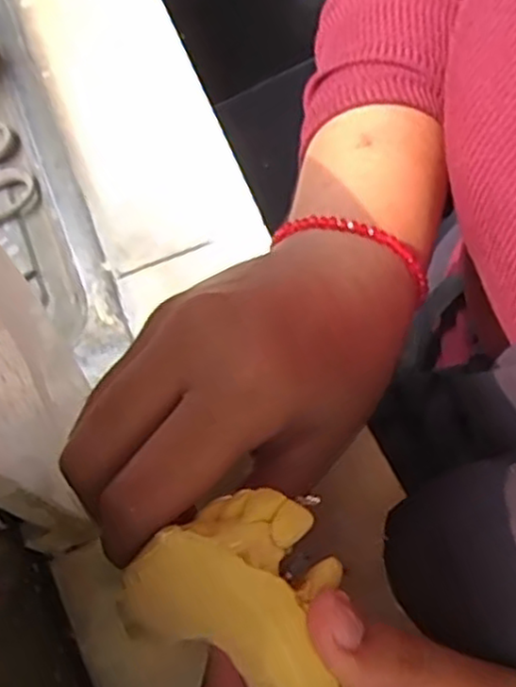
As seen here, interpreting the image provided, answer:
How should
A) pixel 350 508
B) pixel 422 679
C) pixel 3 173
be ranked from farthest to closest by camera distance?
pixel 3 173, pixel 350 508, pixel 422 679

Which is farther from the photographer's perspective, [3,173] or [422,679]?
[3,173]

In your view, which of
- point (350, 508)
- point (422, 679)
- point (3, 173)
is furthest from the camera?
point (3, 173)

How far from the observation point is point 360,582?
226mm

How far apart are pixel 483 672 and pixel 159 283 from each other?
0.349 metres

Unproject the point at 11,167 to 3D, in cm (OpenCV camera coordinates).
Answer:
(-16.6, -11.7, 52.4)

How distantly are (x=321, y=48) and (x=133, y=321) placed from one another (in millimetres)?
214

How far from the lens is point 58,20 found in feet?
1.868

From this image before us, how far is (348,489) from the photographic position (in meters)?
0.244

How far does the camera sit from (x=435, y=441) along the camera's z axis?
346mm

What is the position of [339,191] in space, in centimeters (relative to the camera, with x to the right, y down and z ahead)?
(2.9, -5.0, 24.6)

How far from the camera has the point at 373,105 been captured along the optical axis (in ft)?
0.876

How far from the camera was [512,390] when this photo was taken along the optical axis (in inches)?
8.58

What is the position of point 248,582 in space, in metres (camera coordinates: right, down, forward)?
(-0.002, 0.053, 0.155)

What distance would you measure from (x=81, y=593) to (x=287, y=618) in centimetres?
11.3

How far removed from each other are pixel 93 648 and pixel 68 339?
26.3 cm

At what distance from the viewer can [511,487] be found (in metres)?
0.173

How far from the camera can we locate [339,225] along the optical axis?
23.8 centimetres

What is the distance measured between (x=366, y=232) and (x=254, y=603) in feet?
0.425

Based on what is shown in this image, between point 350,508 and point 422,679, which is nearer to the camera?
point 422,679

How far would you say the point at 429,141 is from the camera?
25.6 cm

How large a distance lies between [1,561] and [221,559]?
7.5 centimetres
